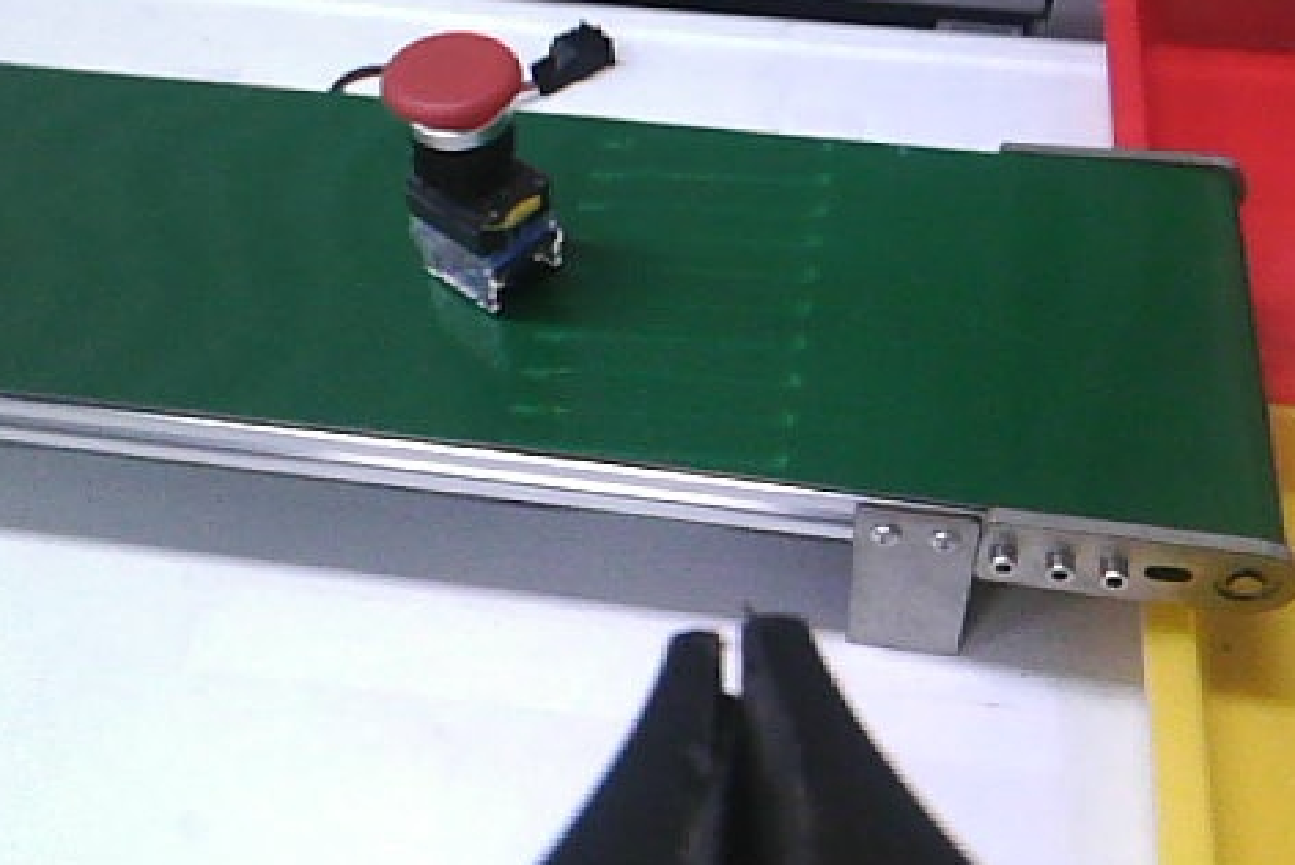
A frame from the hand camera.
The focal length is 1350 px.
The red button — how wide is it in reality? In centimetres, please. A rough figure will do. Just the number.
4
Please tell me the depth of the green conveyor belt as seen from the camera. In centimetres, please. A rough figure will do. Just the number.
40
